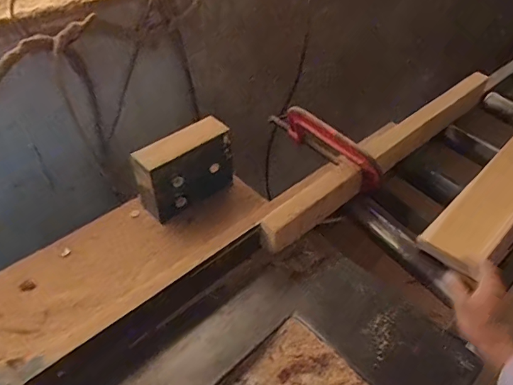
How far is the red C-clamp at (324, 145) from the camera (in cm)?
92.7
